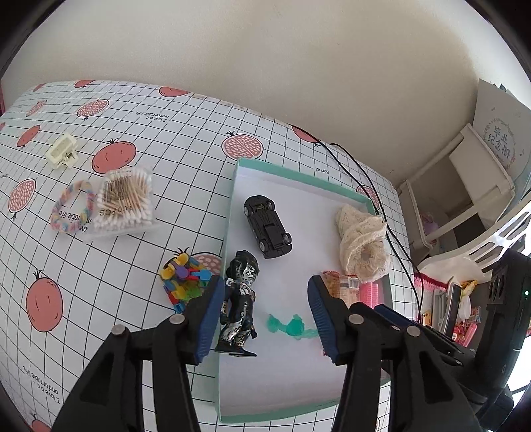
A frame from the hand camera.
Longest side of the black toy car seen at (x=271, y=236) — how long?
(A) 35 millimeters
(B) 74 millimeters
(B) 74 millimeters
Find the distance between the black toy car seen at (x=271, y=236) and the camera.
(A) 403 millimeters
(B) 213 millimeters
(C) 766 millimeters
(B) 213 millimeters
